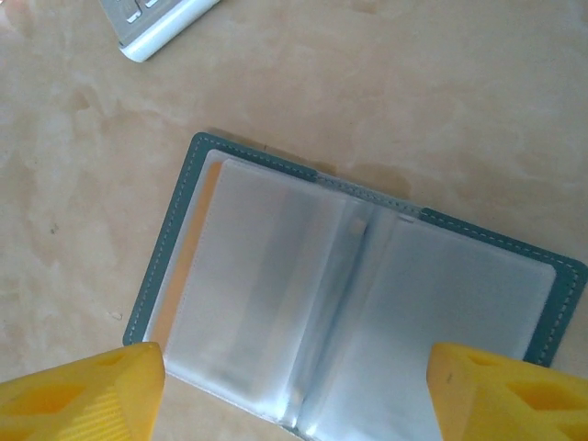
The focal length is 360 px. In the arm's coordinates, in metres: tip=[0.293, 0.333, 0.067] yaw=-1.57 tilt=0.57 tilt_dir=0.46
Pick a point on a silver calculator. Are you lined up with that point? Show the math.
Silver calculator: at (143, 23)
Spot straight below the gripper: (328, 324)
Error right in the image ≈ -0.079 m
Error up in the image ≈ 0.127 m
Image right, in the arm's axes = (cos(yaw), sin(yaw)) = (cos(-1.57), sin(-1.57)) = (0.001, -1.000)
Image up, in the arm's axes = (-sin(yaw), cos(yaw)) = (1.000, 0.001)
Move = error right × image right + error up × image up = -0.079 × (0.001, -1.000) + 0.127 × (1.000, 0.001) = (0.127, 0.079) m
Goal = tip + move = (0.293, 0.333) + (0.127, 0.079) = (0.420, 0.412) m
Distance to move = √(0.127² + 0.079²) = 0.150 m
Lined up (within 0.02 m)? 0.150 ≥ 0.02, so no
